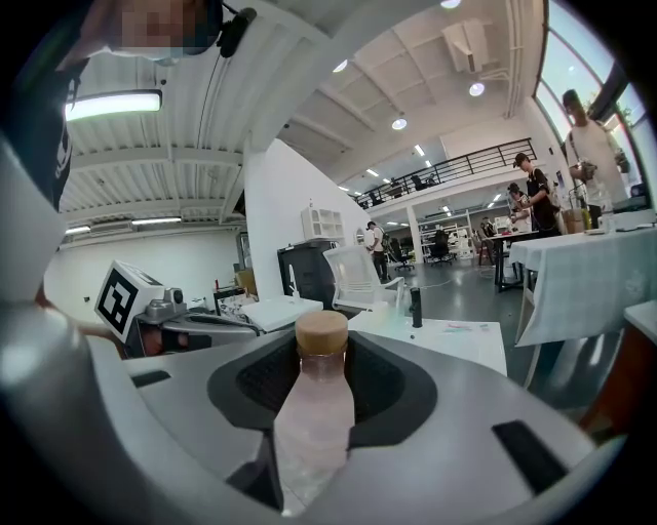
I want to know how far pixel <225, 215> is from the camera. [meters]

3.584 meters.

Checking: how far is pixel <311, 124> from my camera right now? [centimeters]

434.2 centimeters.

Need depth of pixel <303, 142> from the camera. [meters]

4.912 meters.

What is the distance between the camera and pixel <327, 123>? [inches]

180.7 inches.

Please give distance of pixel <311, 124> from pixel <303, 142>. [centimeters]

73.0 centimeters.

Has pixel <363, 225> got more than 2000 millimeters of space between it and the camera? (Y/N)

Y.

